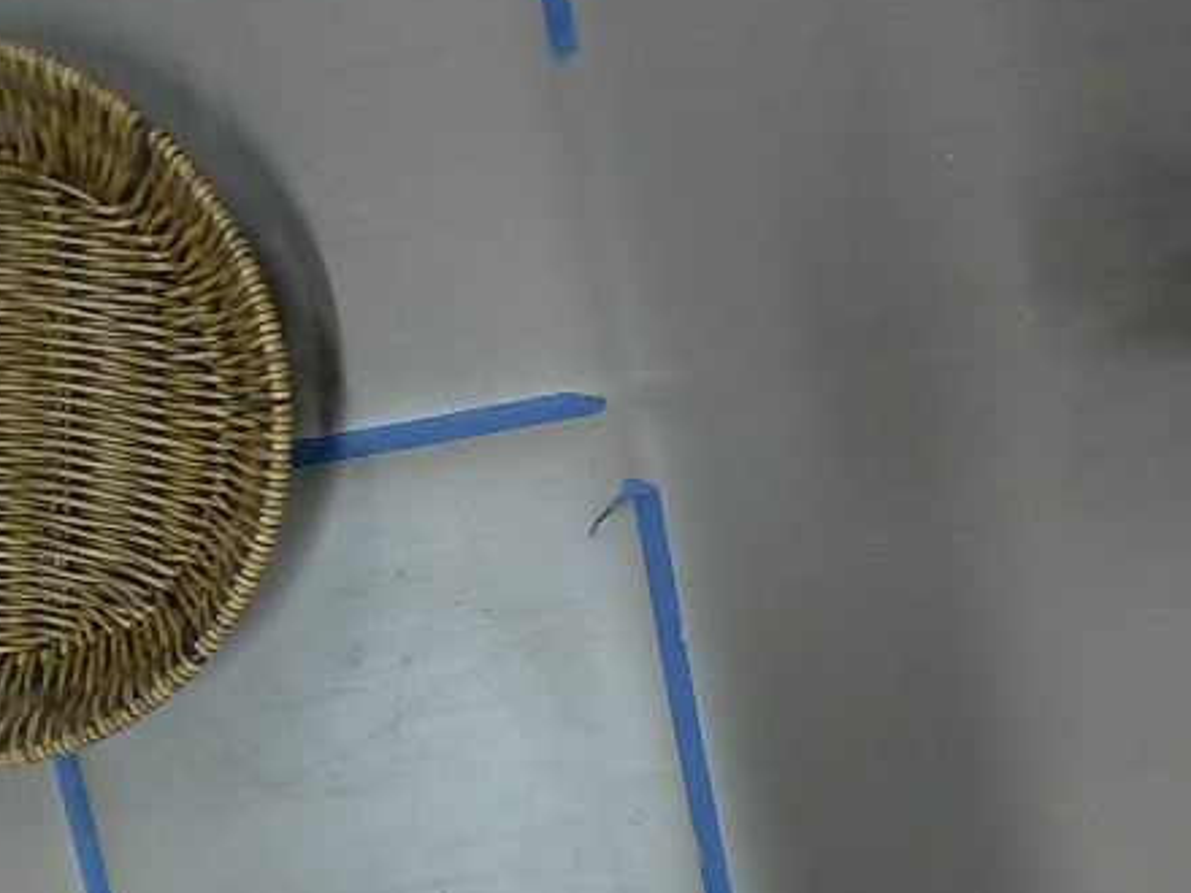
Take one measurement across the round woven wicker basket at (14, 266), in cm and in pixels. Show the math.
Actual size ~ 23.6 cm
Edges: (37, 55), (37, 759)
Size in the image = 759 - 55 = 704 px
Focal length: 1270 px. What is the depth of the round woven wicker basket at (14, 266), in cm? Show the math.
Depth = focal length * actual size / size in the image = 1270 * 23.6 / 704 = 42.6 cm
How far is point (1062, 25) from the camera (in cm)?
43.3
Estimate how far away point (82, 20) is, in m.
0.440
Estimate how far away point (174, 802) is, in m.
0.483
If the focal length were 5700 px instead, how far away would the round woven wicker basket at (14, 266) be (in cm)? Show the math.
Depth = focal length * actual size / size in the image = 5700 * 23.6 / 704 = 191.1 cm
